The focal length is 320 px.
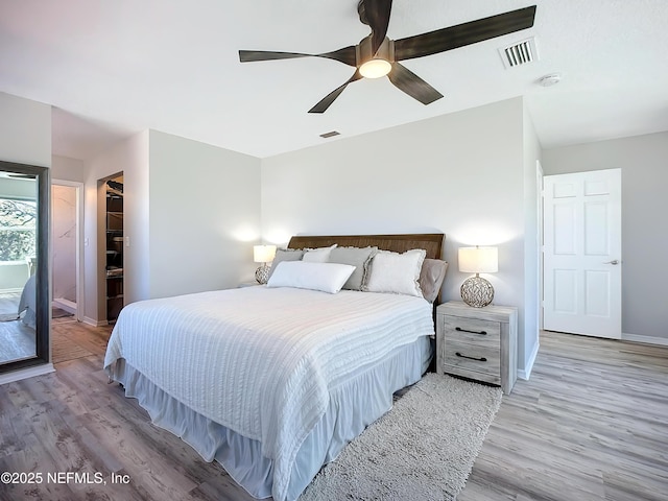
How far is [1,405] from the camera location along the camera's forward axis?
7.97 ft

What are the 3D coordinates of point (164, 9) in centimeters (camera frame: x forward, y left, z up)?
(185, 98, 138)

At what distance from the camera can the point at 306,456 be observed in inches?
62.3

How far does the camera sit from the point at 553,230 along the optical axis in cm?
442

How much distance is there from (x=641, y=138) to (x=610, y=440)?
12.6 feet

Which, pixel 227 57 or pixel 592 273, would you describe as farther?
pixel 592 273

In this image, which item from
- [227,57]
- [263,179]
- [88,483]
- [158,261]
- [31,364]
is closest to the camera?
[88,483]

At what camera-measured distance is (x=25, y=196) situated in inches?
120

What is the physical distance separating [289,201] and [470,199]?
2554 mm

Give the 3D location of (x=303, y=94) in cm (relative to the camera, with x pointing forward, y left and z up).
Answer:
(289, 28, 140)

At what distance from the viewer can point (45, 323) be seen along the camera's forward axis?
3.13m

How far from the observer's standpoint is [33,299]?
10.3 ft

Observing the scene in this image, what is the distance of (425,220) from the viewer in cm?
349

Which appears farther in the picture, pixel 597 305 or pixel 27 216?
pixel 597 305

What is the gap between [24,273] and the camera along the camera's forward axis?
3.15 m

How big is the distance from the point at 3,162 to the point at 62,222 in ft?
11.8

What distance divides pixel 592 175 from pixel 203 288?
17.4 feet

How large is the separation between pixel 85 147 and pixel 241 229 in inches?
91.7

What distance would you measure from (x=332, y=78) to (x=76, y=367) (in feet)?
11.9

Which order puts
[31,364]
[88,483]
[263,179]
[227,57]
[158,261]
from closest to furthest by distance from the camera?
[88,483]
[227,57]
[31,364]
[158,261]
[263,179]

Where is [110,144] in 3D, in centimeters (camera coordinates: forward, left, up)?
(429, 298, 141)

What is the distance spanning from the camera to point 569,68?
8.07 feet

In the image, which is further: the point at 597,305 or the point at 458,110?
the point at 597,305
